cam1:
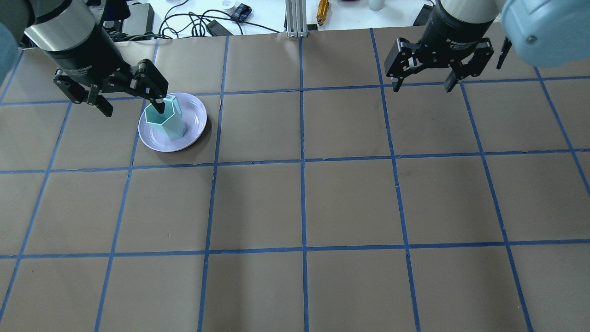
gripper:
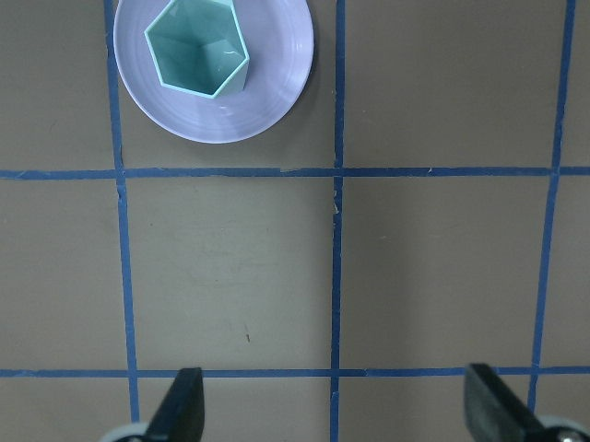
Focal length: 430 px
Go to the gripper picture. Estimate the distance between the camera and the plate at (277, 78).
18.0 inches

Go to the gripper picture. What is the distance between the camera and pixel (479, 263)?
19.4 inches

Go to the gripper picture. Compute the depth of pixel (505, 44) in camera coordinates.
17.9 inches

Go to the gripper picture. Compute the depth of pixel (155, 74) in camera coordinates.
17.8 inches

